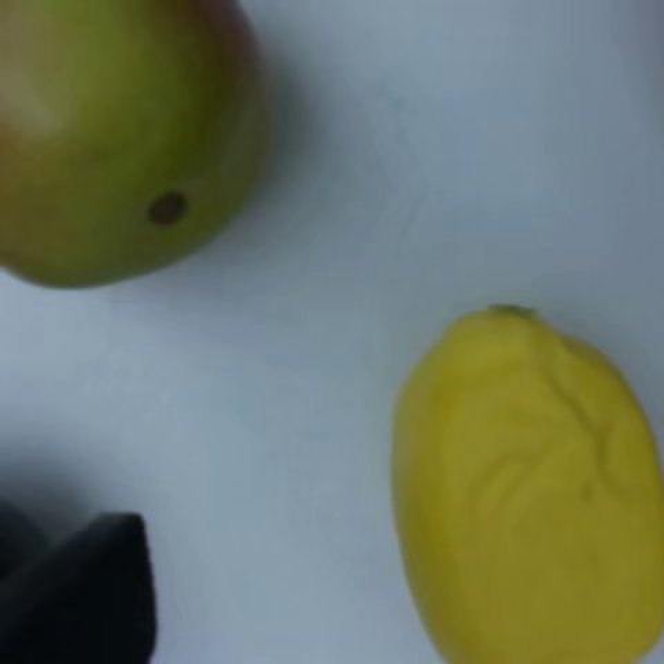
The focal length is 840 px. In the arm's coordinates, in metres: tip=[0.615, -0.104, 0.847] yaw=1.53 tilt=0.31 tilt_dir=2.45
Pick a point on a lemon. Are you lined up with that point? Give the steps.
Lemon: pixel (536, 519)
Spot straight below the gripper: (367, 385)
Offset right in the image ~ 0.028 m
Offset up in the image ~ -0.018 m
Image right, in the arm's axes = (cos(yaw), sin(yaw)) = (cos(1.53), sin(1.53)) = (0.041, 0.999)
Image up, in the arm's axes = (-sin(yaw), cos(yaw)) = (-0.999, 0.041)
Move = offset right * image right + offset up * image up = 0.028 * (0.041, 0.999) + (-0.018) * (-0.999, 0.041) = (0.019, 0.027) m
Goal = tip + move = (0.615, -0.104) + (0.019, 0.027) = (0.634, -0.077) m
Distance to move = sqrt(0.019**2 + 0.027**2) = 0.033 m
Lined up (within 0.02 m)? 0.033 >= 0.02, so no
